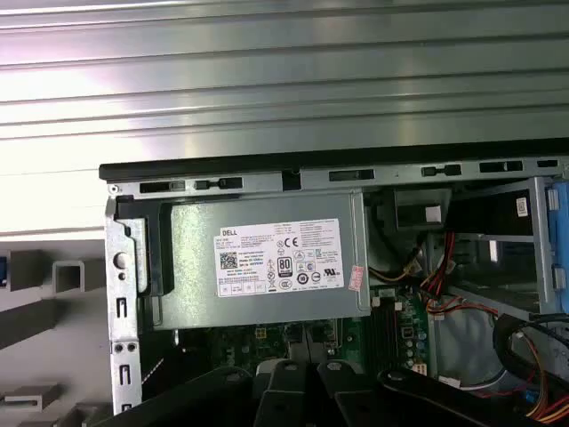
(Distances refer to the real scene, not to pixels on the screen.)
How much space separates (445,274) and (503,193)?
0.104 metres

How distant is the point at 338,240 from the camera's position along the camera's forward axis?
0.706 feet

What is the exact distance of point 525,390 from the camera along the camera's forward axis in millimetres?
352

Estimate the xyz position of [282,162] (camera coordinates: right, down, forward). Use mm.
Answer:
(-1, -32, 205)

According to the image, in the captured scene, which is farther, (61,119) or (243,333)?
(61,119)

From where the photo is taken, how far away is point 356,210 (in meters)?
0.216

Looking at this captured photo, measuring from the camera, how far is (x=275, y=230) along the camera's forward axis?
8.45 inches

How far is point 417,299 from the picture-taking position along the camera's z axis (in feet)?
1.151

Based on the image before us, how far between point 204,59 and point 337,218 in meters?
0.261

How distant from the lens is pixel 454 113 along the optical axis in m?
0.377

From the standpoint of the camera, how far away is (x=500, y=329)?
303 mm

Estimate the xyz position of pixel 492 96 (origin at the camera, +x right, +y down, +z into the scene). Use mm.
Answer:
(227, -132, 379)

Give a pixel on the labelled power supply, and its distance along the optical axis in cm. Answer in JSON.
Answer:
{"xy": [268, 258], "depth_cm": 21.4}

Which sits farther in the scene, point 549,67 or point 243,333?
point 549,67

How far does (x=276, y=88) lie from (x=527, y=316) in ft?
0.987

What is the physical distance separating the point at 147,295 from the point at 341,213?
4.91 inches

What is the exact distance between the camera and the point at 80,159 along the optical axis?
0.370m
